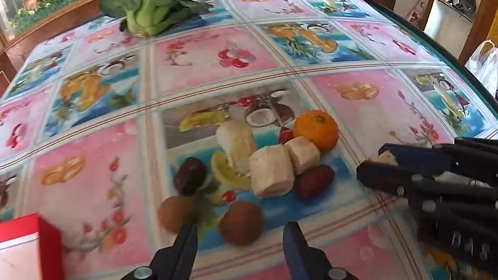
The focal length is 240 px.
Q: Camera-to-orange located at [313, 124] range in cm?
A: Approximately 14.8 cm.
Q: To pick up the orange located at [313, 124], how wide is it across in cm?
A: Around 3.2 cm across.
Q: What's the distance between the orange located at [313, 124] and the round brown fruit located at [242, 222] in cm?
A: Roughly 7.8 cm in a straight line.
